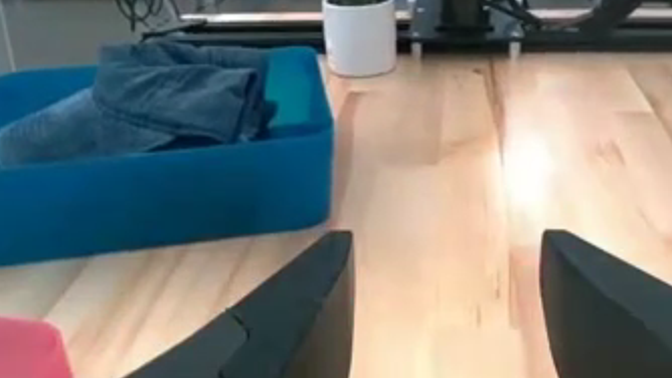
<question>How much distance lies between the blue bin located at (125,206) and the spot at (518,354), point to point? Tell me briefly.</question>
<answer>Roughly 24.3 cm.</answer>
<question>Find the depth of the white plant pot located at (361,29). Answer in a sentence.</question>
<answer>It's roughly 65.4 cm from the lens.</answer>
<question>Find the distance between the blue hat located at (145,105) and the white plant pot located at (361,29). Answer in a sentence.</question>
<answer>They're about 29.4 cm apart.</answer>
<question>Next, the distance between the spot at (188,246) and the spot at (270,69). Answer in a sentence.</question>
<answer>It's about 22.0 cm.</answer>
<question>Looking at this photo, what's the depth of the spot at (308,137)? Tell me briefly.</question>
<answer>Looks like 39.2 cm.</answer>
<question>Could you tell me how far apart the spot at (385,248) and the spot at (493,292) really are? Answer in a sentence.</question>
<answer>I get 7.6 cm.</answer>
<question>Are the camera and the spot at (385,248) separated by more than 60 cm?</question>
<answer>no</answer>
